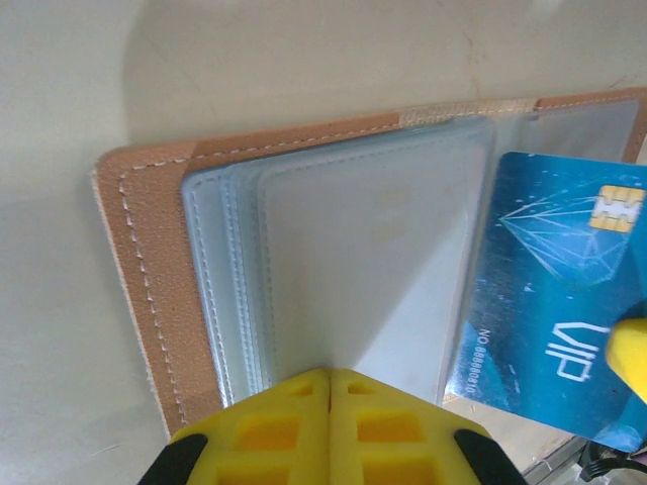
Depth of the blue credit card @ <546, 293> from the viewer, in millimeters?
Approx. 106 millimeters.
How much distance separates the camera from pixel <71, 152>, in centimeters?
Approx. 6.0 centimeters.
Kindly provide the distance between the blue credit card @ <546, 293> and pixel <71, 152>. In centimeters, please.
Approx. 11.2 centimeters.
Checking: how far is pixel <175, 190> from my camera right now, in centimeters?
Approx. 6.5 centimeters.
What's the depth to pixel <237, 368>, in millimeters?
Approx. 84 millimeters.
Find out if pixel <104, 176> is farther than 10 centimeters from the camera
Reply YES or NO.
NO.
